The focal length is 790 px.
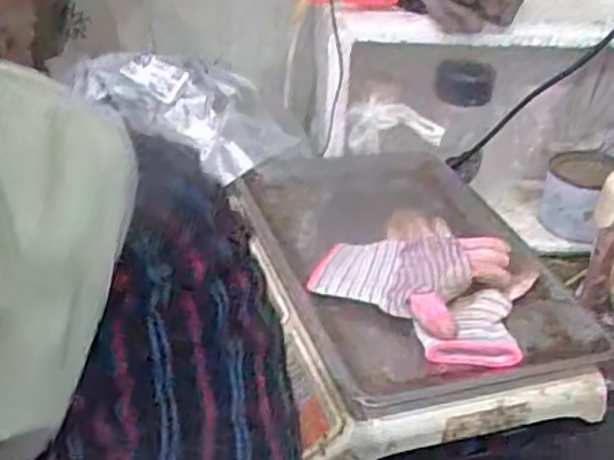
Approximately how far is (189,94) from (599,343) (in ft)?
1.506

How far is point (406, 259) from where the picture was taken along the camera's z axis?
667 millimetres

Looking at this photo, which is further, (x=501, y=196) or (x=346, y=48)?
(x=501, y=196)

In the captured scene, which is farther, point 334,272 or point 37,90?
point 334,272

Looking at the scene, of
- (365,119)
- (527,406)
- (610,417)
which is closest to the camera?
(527,406)

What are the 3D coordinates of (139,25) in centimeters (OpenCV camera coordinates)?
(-24.3, -29.7, 114.7)

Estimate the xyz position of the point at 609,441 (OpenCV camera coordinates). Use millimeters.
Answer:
(267, 187, 690)

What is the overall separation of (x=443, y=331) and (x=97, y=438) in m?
0.386

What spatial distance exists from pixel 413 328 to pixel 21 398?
0.435 m

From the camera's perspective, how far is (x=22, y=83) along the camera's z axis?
0.872 feet

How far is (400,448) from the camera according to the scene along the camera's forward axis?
58.9 centimetres

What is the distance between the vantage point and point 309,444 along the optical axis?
57.4cm

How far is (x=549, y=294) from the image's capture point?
0.695m

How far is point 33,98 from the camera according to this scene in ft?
0.864

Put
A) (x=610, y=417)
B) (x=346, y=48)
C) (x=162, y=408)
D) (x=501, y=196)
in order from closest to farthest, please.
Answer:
1. (x=162, y=408)
2. (x=610, y=417)
3. (x=346, y=48)
4. (x=501, y=196)

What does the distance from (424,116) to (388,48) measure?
0.109m

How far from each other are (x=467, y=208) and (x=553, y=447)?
0.239 m

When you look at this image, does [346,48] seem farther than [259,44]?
No

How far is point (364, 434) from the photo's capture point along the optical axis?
571 mm

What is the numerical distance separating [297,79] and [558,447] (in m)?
0.549

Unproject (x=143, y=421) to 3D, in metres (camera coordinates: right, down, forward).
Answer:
(-0.051, 0.060, 0.249)

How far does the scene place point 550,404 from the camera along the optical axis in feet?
2.060

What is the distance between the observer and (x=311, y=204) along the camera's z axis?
800 mm
